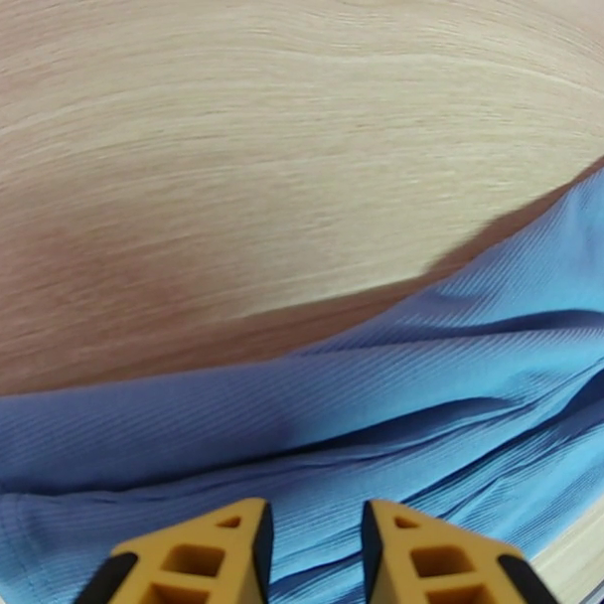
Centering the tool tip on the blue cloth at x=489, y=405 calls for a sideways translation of 6.0 cm to the right.
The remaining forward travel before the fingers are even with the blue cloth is 4.5 cm.
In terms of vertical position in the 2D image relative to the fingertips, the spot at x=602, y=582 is further down.
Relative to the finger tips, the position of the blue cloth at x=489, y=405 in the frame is higher.
